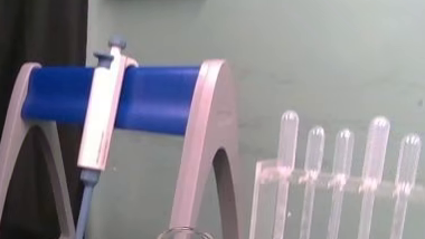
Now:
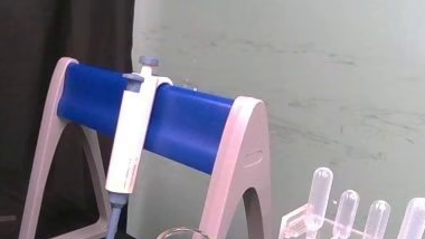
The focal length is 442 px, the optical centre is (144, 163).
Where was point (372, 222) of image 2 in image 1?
[340, 152]
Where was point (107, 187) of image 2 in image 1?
[80, 164]
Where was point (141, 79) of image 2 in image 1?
[111, 57]
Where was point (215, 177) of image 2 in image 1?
[189, 133]
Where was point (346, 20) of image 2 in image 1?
[281, 44]
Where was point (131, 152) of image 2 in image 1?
[103, 126]
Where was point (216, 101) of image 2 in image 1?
[183, 70]
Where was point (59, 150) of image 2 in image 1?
[12, 187]
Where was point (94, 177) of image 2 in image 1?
[56, 189]
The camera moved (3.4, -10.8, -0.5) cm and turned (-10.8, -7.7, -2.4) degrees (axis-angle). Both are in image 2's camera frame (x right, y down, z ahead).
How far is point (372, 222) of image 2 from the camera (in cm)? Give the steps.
Same point in image 1: (340, 152)
Lens distortion: small
Corrected for the turn = (340, 152) rotated by (10.8, 7.7, 2.4) degrees = (424, 74)
Disparity in y = 74 - 222 = -148 px
Pixels from centre = 74 - 163 = -89 px
Depth = (focal length * move down - pixels from centre * move ahead) / disparity = (442 * (-10.8) - (-89) * (-0.5)) / (-148) = (-4773.6 - 44.5) / (-148) = -4818.1 / (-148) = 32.6 cm
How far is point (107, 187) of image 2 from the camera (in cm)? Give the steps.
Same point in image 1: (80, 164)
Lens distortion: small
Corrected for the turn = (80, 164) rotated by (10.8, 7.7, 2.4) degrees = (141, 79)
Disparity in y = 79 - 187 = -108 px
Pixels from centre = 79 - 163 = -84 px
Depth = (focal length * move down - pixels from centre * move ahead) / disparity = (442 * (-10.8) - (-84) * (-0.5)) / (-108) = (-4773.6 - 42) / (-108) = -4815.6 / (-108) = 44.6 cm
